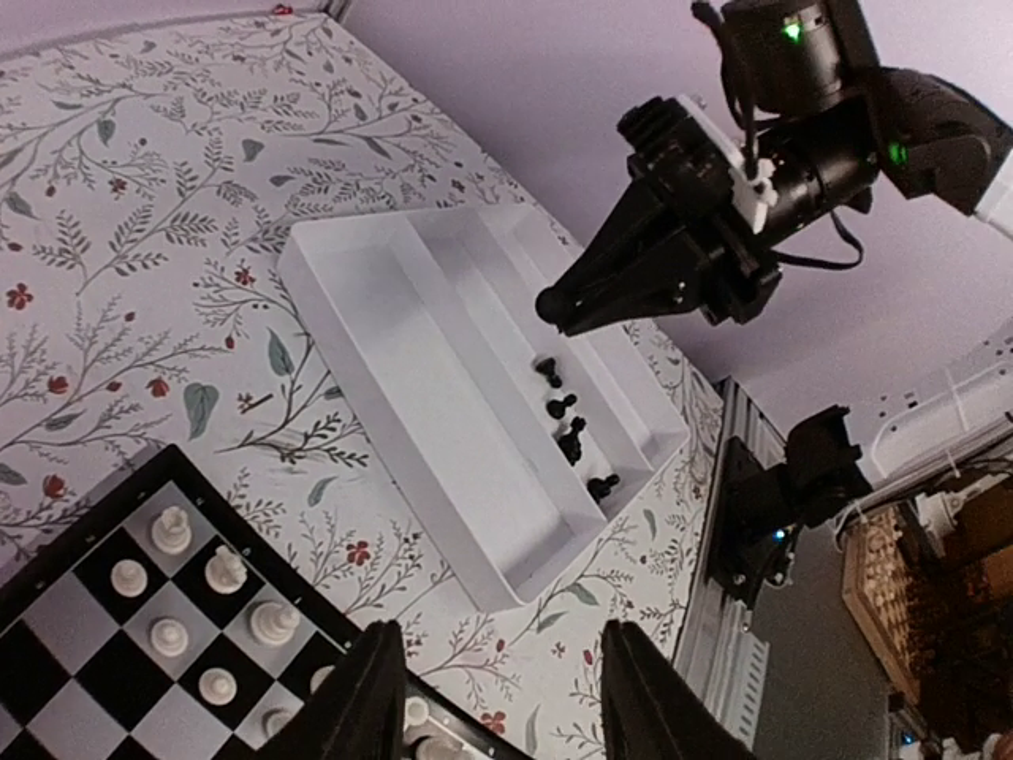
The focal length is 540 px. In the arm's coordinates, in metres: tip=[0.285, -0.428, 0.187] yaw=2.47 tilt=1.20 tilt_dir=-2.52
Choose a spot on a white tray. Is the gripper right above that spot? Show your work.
White tray: at (417, 300)
Where the gripper would land: (295, 680)
Gap right in the picture ≈ 0.042 m
Gap up in the picture ≈ 0.266 m
Picture right, in the arm's axes = (cos(yaw), sin(yaw)) = (cos(2.47), sin(2.47)) = (-0.783, 0.622)
Picture up, in the arm's axes = (-sin(yaw), cos(yaw)) = (-0.622, -0.783)
Move = gap right × picture right + gap up × picture up = 0.042 × (-0.783, 0.622) + 0.266 × (-0.622, -0.783) = (-0.198, -0.182) m
New position = tip + move = (0.285, -0.428) + (-0.198, -0.182) = (0.087, -0.610) m
Length of the move = √((-0.198)² + (-0.182)²) = 0.269 m
Lined up (within 0.02 m)? 0.269 ≥ 0.02, so no
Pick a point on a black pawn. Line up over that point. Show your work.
Black pawn: at (557, 407)
Where the gripper would land: (295, 680)
Gap right in the picture ≈ 0.168 m
Gap up in the picture ≈ 0.218 m
Picture right, in the arm's axes = (cos(yaw), sin(yaw)) = (cos(2.47), sin(2.47)) = (-0.783, 0.622)
Picture up, in the arm's axes = (-sin(yaw), cos(yaw)) = (-0.622, -0.783)
Move = gap right × picture right + gap up × picture up = 0.168 × (-0.783, 0.622) + 0.218 × (-0.622, -0.783) = (-0.267, -0.066) m
New position = tip + move = (0.285, -0.428) + (-0.267, -0.066) = (0.018, -0.494) m
Length of the move = √((-0.267)² + (-0.066)²) = 0.275 m
Lined up before moving (within 0.02 m)? 0.275 ≥ 0.02, so no
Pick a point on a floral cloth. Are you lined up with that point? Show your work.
Floral cloth: at (166, 154)
Where the gripper would land: (295, 680)
Gap right in the picture ≈ -0.174 m
Gap up in the picture ≈ 0.299 m
Picture right, in the arm's axes = (cos(yaw), sin(yaw)) = (cos(2.47), sin(2.47)) = (-0.783, 0.622)
Picture up, in the arm's axes = (-sin(yaw), cos(yaw)) = (-0.622, -0.783)
Move = gap right × picture right + gap up × picture up = -0.174 × (-0.783, 0.622) + 0.299 × (-0.622, -0.783) = (-0.050, -0.342) m
New position = tip + move = (0.285, -0.428) + (-0.050, -0.342) = (0.235, -0.770) m
Length of the move = √((-0.050)² + (-0.342)²) = 0.346 m
Lined up (within 0.02 m)? 0.346 ≥ 0.02, so no
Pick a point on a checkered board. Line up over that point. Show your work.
Checkered board: at (89, 692)
Where the gripper would land: (295, 680)
Gap right in the picture ≈ -0.087 m
Gap up in the picture ≈ -0.027 m
Picture right, in the arm's axes = (cos(yaw), sin(yaw)) = (cos(2.47), sin(2.47)) = (-0.783, 0.622)
Picture up, in the arm's axes = (-sin(yaw), cos(yaw)) = (-0.622, -0.783)
Move = gap right × picture right + gap up × picture up = -0.087 × (-0.783, 0.622) + (-0.027) × (-0.622, -0.783) = (0.085, -0.033) m
New position = tip + move = (0.285, -0.428) + (0.085, -0.033) = (0.370, -0.461) m
Length of the move = √(0.085² + (-0.033)²) = 0.091 m
Lined up before moving (within 0.02 m)? 0.091 ≥ 0.02, so no
